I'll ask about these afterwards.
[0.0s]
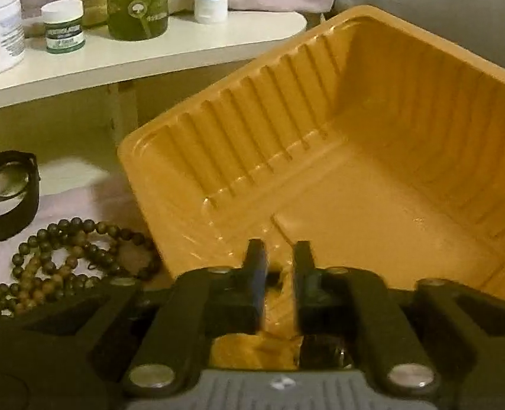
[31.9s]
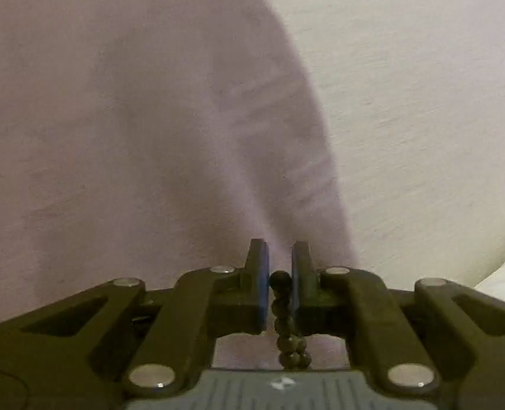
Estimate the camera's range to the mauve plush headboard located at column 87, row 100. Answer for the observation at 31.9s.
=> The distance from the camera to the mauve plush headboard located at column 87, row 100 is 29 cm.
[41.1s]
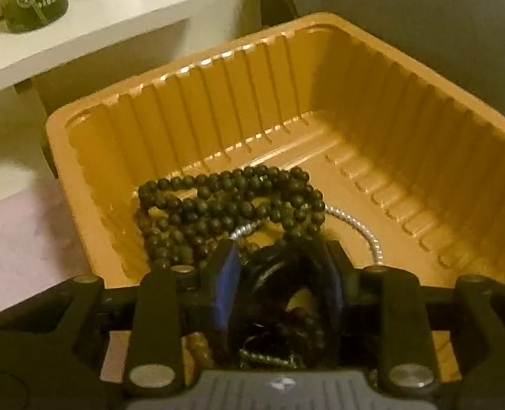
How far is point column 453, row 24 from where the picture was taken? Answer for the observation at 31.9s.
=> From the lens, point column 453, row 24 is about 56 cm away.
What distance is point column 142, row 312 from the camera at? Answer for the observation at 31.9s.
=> The distance between the lens and point column 142, row 312 is 9 cm.
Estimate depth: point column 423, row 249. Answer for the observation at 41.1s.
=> In camera coordinates, point column 423, row 249 has a depth of 23 cm.
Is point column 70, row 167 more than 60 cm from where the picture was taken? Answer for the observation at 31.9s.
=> Nope.
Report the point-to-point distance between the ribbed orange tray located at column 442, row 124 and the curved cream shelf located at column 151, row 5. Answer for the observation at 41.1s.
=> In the real scene, the ribbed orange tray located at column 442, row 124 and the curved cream shelf located at column 151, row 5 are separated by 19 cm, point to point.
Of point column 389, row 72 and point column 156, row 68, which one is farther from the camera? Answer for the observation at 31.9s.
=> Checking point column 156, row 68 against point column 389, row 72, the farther from the camera turns out to be point column 389, row 72.
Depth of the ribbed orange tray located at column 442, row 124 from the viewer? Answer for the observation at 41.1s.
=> Judging by eye, the ribbed orange tray located at column 442, row 124 is 23 cm from the camera.
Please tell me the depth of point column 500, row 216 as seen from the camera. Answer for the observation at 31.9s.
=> Point column 500, row 216 has a depth from the camera of 71 cm.
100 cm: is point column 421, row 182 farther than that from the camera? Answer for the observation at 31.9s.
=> Nope.
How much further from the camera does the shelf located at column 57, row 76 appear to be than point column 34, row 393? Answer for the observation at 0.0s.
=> Relative to point column 34, row 393, the shelf located at column 57, row 76 is further back by 19 cm.
